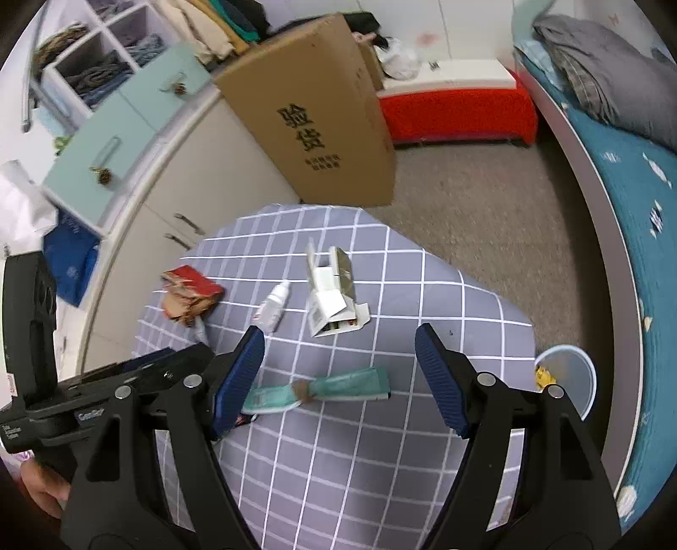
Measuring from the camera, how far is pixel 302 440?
0.656 feet

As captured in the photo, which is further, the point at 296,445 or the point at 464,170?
the point at 464,170

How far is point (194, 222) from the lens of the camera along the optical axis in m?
0.74

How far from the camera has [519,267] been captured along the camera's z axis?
82.8cm

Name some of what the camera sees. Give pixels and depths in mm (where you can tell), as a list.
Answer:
- grey checked cloth (444, 305): 213 mm
- pale blue bin (567, 381)
- tall cardboard box (313, 114): 810 mm
- small white bottle (273, 309): 263 mm
- teal wrapper (339, 385): 205 mm

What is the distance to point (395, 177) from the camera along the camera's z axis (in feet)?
4.11

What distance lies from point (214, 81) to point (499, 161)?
1.30m

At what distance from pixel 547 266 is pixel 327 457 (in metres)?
1.02

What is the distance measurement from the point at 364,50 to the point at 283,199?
2.607 ft

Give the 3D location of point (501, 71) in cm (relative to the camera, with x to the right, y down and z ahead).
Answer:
(77.2, -90.7, 81.7)

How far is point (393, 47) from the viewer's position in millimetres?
901

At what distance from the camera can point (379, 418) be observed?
189mm

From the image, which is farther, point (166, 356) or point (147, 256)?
point (147, 256)

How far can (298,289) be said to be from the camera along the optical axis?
0.28 m

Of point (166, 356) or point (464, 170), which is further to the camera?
point (464, 170)

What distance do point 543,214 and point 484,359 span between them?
3.492ft

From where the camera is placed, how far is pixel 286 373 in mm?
240

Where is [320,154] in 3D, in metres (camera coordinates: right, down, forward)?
(-0.079, -0.422, 0.981)
